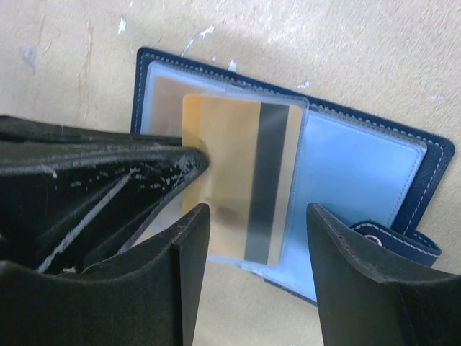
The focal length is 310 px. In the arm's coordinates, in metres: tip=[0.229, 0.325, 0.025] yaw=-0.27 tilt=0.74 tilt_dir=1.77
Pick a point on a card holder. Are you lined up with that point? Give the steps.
Card holder: pixel (382, 201)
Spot straight below the gripper: (266, 203)
Offset right in the image ≈ 0.055 m
Offset up in the image ≈ 0.006 m
Image right, in the arm's axes = (cos(yaw), sin(yaw)) = (cos(-0.27), sin(-0.27)) = (0.964, -0.267)
Image up, in the arm's axes = (-sin(yaw), cos(yaw)) = (0.267, 0.964)
Move = offset right × image right + offset up × image up = 0.055 × (0.964, -0.267) + 0.006 × (0.267, 0.964) = (0.055, -0.009) m
Goal = tip + move = (0.229, 0.325) + (0.055, -0.009) = (0.284, 0.316) m
Distance to move = √(0.055² + (-0.009)²) = 0.056 m
Lined up (within 0.02 m)? 0.056 ≥ 0.02, so no
